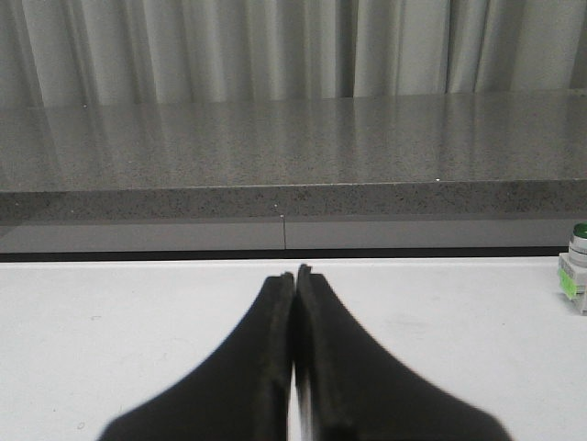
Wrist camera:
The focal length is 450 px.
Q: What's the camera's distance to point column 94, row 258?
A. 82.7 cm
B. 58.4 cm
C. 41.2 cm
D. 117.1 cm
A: B
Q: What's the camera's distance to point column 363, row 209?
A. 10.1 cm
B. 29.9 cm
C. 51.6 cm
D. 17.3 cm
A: C
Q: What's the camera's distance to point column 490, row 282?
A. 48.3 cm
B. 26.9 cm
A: A
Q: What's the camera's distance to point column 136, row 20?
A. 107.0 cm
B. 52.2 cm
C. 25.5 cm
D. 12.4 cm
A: A
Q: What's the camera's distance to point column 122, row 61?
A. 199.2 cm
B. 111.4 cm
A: B
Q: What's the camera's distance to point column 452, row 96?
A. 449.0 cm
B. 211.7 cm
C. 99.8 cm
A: C
